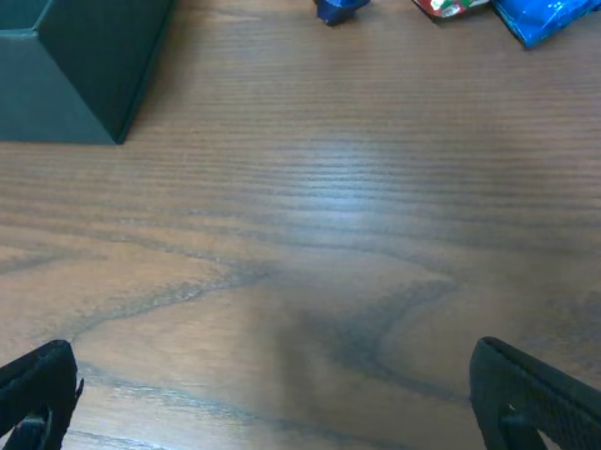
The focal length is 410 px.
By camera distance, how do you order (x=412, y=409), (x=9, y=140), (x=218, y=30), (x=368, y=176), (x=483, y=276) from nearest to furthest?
(x=412, y=409)
(x=483, y=276)
(x=368, y=176)
(x=9, y=140)
(x=218, y=30)

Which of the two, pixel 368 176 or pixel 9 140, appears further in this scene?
pixel 9 140

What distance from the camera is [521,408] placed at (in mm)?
81

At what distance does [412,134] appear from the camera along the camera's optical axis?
0.221 m

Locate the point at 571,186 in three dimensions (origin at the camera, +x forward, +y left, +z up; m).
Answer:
(0.201, -0.127, 0.018)

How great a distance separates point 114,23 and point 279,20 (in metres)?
0.109

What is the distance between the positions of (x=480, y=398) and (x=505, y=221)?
0.121 meters

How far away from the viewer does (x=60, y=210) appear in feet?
0.701

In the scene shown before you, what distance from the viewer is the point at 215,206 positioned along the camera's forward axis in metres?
0.209

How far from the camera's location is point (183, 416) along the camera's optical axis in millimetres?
164

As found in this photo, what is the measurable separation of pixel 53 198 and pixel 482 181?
0.229 m

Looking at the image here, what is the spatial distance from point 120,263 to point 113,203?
3.7 cm

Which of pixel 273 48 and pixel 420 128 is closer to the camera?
pixel 420 128

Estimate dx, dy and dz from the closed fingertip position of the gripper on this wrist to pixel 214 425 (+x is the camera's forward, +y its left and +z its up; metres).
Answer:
(0.068, 0.027, -0.047)

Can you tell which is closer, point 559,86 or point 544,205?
point 544,205

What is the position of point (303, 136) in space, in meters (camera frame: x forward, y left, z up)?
(0.225, -0.001, 0.049)

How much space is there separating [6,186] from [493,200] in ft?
0.871

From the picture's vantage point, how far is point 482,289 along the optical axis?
0.597 feet

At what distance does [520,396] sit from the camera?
0.081 meters

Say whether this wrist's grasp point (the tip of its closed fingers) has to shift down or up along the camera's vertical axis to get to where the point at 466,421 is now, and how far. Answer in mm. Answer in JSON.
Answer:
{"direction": "down", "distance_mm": 41}

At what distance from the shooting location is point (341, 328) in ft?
0.583

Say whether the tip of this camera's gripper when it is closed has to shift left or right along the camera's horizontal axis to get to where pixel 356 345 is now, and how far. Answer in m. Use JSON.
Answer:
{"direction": "right", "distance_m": 0.031}

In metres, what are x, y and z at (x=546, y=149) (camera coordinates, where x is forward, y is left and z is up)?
(0.212, -0.122, 0.038)

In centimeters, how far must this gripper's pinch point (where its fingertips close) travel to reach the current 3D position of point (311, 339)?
8.4

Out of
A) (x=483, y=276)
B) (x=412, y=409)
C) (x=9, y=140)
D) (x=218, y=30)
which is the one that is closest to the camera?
(x=412, y=409)

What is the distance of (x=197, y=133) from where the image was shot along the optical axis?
0.761ft
